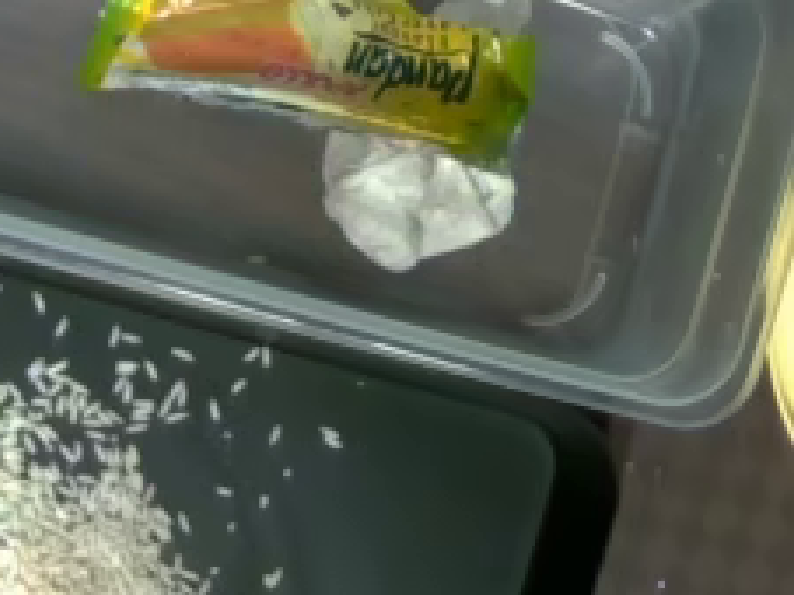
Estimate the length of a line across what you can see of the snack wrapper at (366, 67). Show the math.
Physical span ≈ 13.2 cm
Endpoints: (111, 3), (525, 107)
Span in the image = √((525 - 111)² + (107 - 3)²) = 427 px
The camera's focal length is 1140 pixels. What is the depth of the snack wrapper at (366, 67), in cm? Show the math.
Distance from the camera = focal length · physical span / span in the image = 1140 · 13.2 / 427 = 35.2 cm
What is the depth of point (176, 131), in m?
0.365
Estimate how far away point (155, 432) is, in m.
0.361
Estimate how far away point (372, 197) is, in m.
0.336
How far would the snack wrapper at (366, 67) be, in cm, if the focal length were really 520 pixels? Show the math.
Distance from the camera = focal length · physical span / span in the image = 520 · 13.2 / 427 = 16.1 cm
